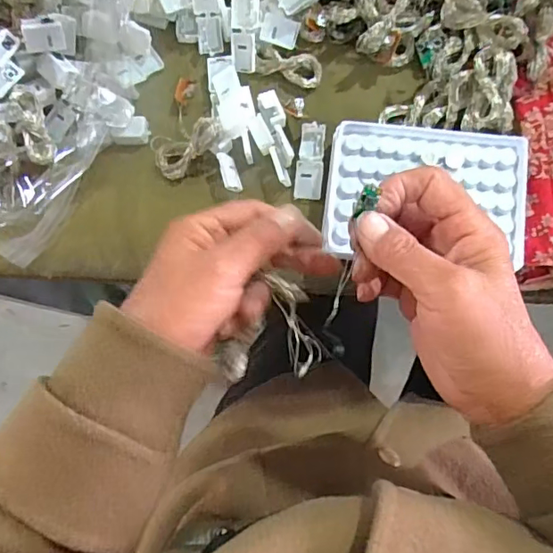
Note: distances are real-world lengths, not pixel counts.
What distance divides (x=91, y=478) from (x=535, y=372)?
8.20 inches

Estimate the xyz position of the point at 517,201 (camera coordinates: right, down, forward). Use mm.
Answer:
(160, -50, 347)

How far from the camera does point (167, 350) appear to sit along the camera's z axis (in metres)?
0.257

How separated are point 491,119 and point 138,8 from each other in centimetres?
26.1

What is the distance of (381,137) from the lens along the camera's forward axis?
0.361 metres

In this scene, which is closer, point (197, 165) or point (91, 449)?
point (91, 449)

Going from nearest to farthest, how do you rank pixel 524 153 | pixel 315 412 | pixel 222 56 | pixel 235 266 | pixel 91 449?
pixel 91 449
pixel 235 266
pixel 524 153
pixel 222 56
pixel 315 412

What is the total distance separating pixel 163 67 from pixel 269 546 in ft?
1.109

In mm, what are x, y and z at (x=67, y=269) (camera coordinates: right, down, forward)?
(-151, -5, 377)

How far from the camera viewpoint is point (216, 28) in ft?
1.278

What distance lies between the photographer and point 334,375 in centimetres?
48.7

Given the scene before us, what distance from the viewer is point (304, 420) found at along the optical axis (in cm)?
46.3

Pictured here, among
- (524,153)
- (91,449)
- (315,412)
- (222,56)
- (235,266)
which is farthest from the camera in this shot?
(315,412)

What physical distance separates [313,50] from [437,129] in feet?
0.374

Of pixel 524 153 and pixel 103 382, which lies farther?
pixel 524 153

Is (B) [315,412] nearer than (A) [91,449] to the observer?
No

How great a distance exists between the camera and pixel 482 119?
36.1 cm

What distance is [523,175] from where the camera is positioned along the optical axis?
34.8 centimetres

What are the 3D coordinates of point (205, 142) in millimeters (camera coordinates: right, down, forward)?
(-50, -95, 371)

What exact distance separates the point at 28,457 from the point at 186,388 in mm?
79

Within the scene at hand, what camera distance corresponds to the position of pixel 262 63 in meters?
0.388

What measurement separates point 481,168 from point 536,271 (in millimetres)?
79

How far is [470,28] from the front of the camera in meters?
0.361
